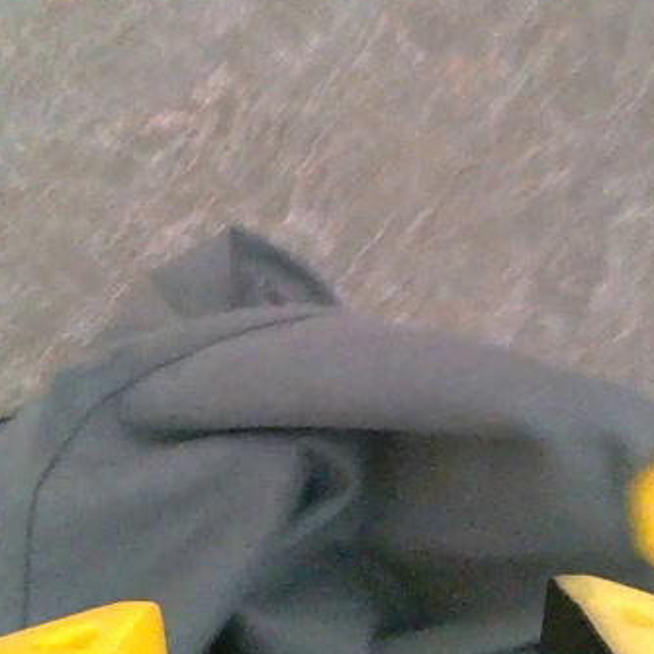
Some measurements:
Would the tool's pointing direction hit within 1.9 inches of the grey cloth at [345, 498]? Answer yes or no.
yes
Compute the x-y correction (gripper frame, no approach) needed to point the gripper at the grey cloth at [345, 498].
left 0.1 inches and down 1.4 inches
